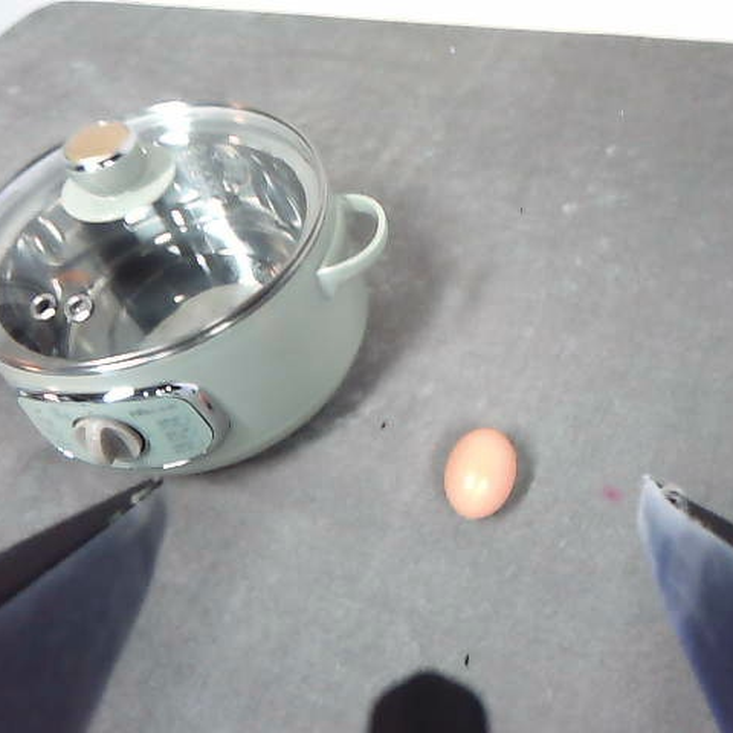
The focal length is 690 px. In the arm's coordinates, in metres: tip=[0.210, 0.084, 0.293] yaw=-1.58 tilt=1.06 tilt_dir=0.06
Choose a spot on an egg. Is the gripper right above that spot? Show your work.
Egg: pixel (480, 472)
Where the gripper would land: below the image
Error right in the image: about 0.009 m
Error up in the image: about 0.144 m
Image right, in the arm's axes = (cos(yaw), sin(yaw)) = (cos(-1.58), sin(-1.58)) = (-0.009, -1.000)
Image up, in the arm's axes = (-sin(yaw), cos(yaw)) = (1.000, -0.009)
Move = error right * image right + error up * image up = 0.009 * (-0.009, -1.000) + 0.144 * (1.000, -0.009) = (0.144, -0.010) m
Goal = tip + move = (0.210, 0.084) + (0.144, -0.010) = (0.354, 0.074) m
Length of the move = sqrt(0.144^2 + (-0.010)^2) = 0.144 m
Lined up (within 0.02 m)? 0.144 >= 0.02, so no
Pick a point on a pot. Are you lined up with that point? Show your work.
Pot: pixel (278, 374)
Where the gripper would land: below the image
Error right in the image: about -0.110 m
Error up in the image: about 0.196 m
Image right, in the arm's axes = (cos(yaw), sin(yaw)) = (cos(-1.58), sin(-1.58)) = (-0.009, -1.000)
Image up, in the arm's axes = (-sin(yaw), cos(yaw)) = (1.000, -0.009)
Move = error right * image right + error up * image up = -0.110 * (-0.009, -1.000) + 0.196 * (1.000, -0.009) = (0.197, 0.108) m
Goal = tip + move = (0.210, 0.084) + (0.197, 0.108) = (0.407, 0.192) m
Length of the move = sqrt(0.197^2 + 0.108^2) = 0.225 m
Lined up (within 0.02 m)? 0.225 >= 0.02, so no
